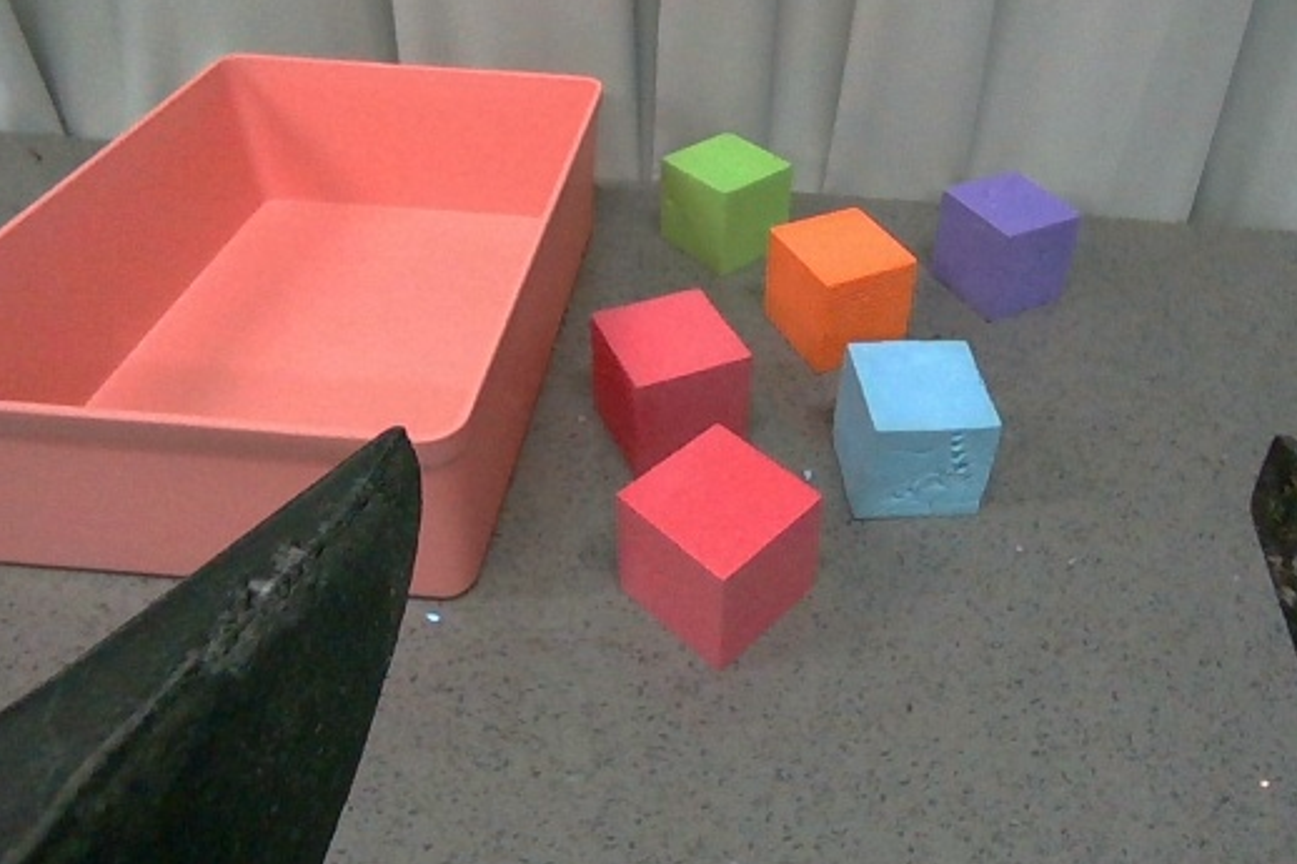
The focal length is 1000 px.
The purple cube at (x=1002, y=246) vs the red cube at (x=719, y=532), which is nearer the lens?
the red cube

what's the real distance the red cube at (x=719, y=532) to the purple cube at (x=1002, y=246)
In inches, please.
11.0 inches

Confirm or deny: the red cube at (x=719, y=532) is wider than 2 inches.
yes

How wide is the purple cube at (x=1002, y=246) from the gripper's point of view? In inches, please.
3.1 inches

